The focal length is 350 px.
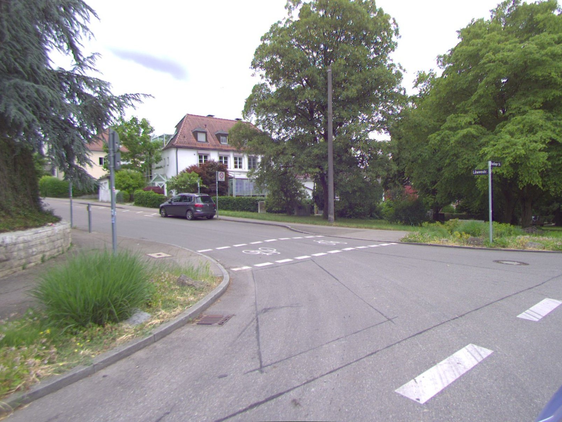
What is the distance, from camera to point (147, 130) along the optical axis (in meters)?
40.9

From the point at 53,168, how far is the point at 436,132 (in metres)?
23.4

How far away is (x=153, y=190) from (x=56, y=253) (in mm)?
25538

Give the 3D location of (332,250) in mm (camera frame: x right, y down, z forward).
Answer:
(1649, 1205, 10988)

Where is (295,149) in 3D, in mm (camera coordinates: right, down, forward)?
(968, -3845, 22637)

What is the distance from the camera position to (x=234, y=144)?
1035 inches

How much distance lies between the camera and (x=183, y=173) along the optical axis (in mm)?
33147

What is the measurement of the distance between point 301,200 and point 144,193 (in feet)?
46.4

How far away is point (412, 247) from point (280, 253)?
15.6 feet

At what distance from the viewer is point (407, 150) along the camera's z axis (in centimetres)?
2441

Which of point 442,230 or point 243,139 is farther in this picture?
point 243,139

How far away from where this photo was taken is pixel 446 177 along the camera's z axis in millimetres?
25055

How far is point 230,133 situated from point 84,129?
46.9 ft

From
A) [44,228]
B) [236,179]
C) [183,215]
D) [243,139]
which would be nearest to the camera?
[44,228]

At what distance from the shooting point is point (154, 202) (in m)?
31.1

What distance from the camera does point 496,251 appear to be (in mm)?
11015

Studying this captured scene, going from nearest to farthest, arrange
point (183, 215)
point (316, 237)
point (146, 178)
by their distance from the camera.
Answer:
point (316, 237) → point (183, 215) → point (146, 178)

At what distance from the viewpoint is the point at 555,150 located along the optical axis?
17.3 meters

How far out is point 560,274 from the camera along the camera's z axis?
7.33 meters

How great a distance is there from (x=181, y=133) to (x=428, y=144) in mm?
28112

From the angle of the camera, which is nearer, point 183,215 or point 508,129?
point 508,129

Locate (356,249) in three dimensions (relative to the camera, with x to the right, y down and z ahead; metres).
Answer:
(2.46, 1.19, 11.16)

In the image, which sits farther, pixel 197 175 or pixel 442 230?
pixel 197 175
